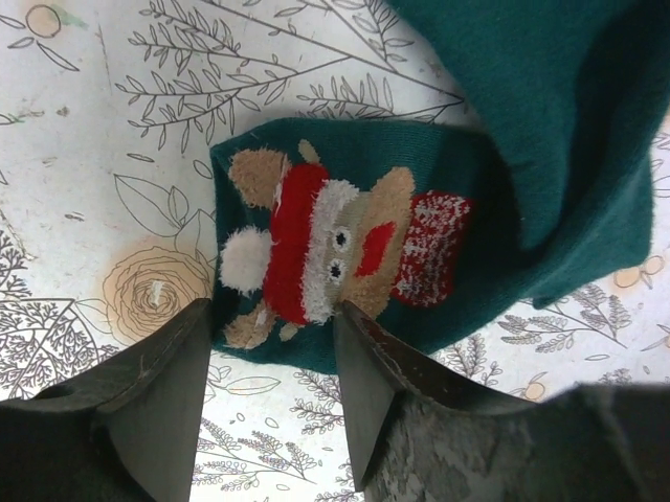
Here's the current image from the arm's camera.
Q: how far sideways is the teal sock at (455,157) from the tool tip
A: Right 0.058m
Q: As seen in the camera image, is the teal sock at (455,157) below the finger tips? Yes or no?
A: No
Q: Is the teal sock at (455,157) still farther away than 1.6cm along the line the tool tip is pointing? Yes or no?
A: Yes
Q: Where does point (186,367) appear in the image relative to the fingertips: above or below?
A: Below
